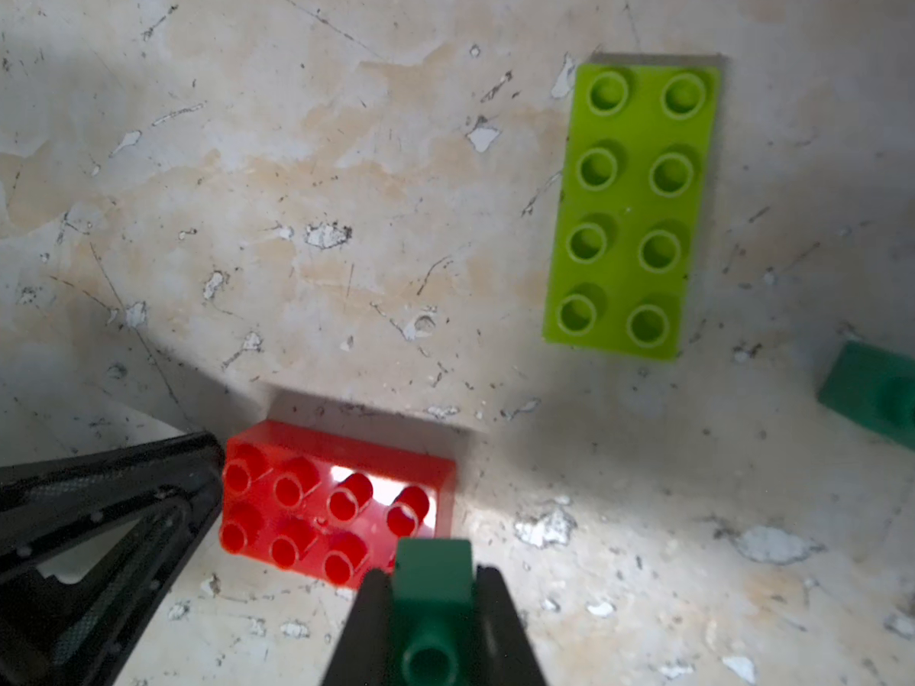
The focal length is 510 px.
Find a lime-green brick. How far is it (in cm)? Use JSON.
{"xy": [641, 122], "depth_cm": 11.8}
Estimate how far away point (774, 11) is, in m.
0.118
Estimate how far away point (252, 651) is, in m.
0.170
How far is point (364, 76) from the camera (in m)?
0.147
